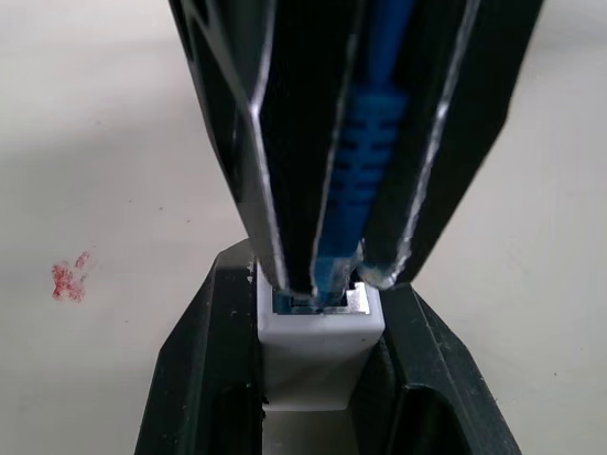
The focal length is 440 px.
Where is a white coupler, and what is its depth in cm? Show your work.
Pixel: (320, 344)
Edge pixels: (259, 339), (377, 339)
Apparent span = 377 - 259 = 118 px
True span: about 1.8 cm
Depth = focal length * true span / apparent span = 440 * 1.8 / 118 = 6.7 cm
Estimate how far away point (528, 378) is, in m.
0.093
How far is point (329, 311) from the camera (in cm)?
6.7
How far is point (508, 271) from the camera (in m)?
0.104
